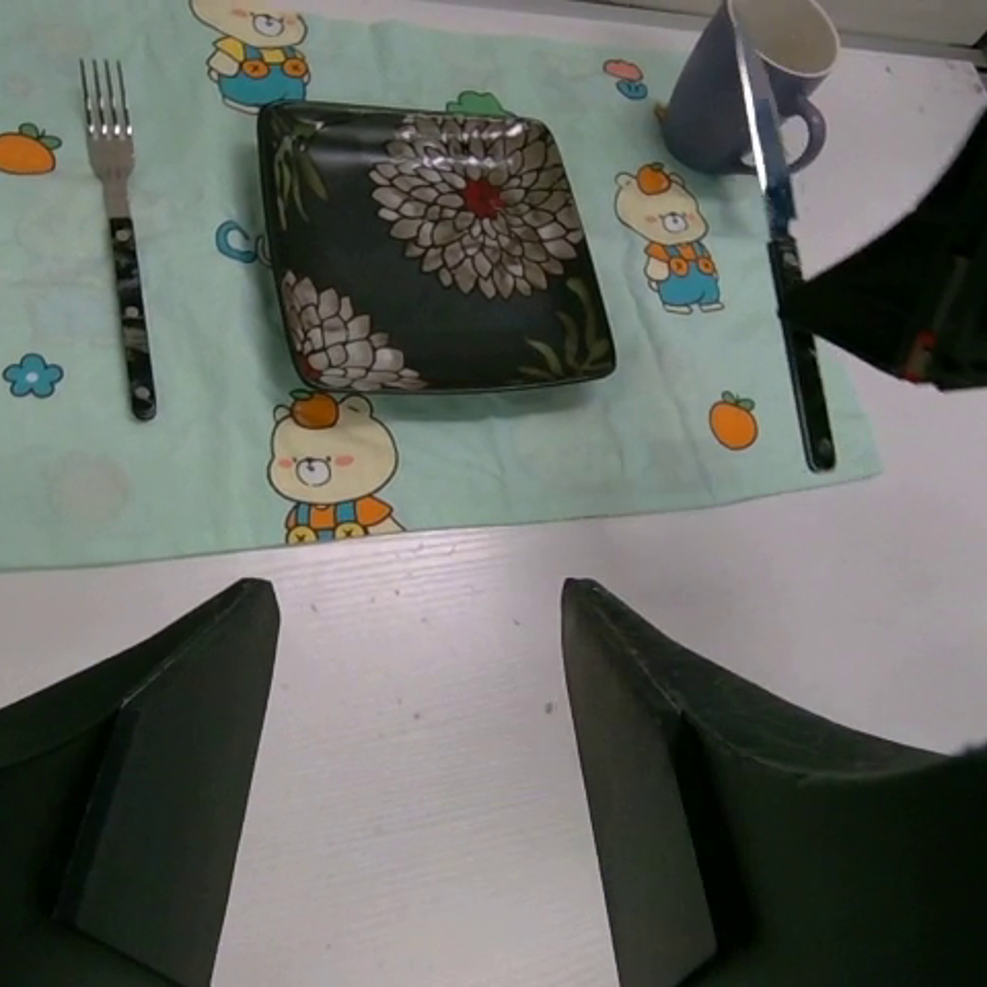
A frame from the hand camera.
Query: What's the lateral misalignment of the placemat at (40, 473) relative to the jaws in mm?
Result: left by 187
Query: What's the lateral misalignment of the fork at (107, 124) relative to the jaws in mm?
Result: left by 185
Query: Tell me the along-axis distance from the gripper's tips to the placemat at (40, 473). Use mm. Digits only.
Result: 171
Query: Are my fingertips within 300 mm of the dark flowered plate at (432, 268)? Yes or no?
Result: No.
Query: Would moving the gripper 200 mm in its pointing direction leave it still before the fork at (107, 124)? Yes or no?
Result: Yes.
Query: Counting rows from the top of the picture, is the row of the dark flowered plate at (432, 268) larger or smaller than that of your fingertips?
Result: Smaller.
